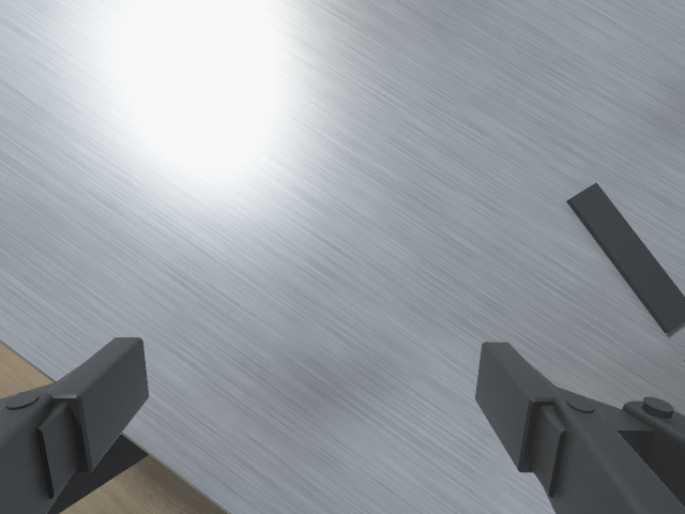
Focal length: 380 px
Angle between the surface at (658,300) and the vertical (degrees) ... 90°
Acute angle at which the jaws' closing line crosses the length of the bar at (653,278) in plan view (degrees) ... 58°
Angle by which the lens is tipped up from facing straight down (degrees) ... 13°
